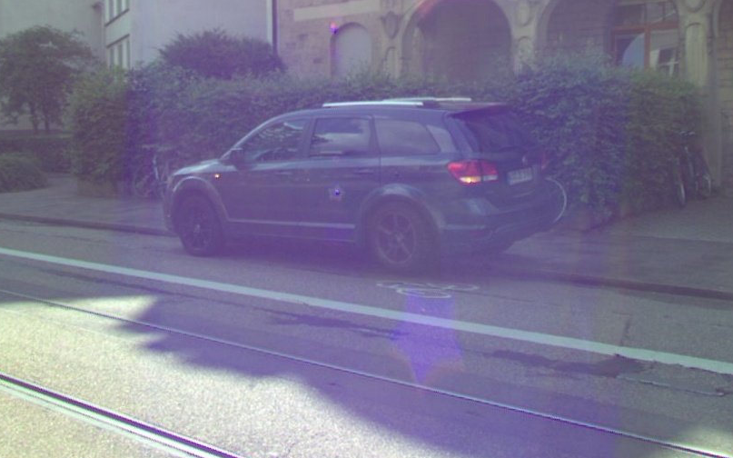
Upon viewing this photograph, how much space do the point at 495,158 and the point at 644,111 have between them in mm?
5015

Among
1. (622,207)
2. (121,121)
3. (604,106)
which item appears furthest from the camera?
(121,121)

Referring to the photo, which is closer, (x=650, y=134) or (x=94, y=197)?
(x=650, y=134)

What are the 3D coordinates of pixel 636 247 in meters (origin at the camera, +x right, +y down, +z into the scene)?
(3.01, 0.18, 10.41)

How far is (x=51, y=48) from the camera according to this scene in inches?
1303

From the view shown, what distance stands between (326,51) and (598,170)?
11767 mm

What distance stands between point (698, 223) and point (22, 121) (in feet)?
89.4

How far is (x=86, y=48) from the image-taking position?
33.6m

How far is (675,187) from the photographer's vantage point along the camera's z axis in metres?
13.2

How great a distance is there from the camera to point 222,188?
1022 cm

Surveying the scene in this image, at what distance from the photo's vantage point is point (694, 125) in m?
14.1

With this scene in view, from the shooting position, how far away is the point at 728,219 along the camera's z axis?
40.1 feet

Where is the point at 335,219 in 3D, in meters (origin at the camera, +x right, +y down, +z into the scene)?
(-0.31, -0.11, 9.21)

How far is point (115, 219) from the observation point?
1461 cm

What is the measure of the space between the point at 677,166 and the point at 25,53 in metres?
22.8

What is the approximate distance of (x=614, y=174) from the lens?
11.9 meters

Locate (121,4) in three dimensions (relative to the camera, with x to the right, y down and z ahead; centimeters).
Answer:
(-949, -843, 3393)

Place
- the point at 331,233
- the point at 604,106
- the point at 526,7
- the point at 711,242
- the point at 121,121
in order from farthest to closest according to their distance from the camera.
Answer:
the point at 121,121, the point at 526,7, the point at 604,106, the point at 711,242, the point at 331,233

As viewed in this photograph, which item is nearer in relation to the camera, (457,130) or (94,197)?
(457,130)

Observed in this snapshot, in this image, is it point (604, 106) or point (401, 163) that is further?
point (604, 106)

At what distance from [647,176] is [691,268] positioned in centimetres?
402

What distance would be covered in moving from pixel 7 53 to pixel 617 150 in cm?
2346

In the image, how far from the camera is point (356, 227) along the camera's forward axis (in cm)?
907
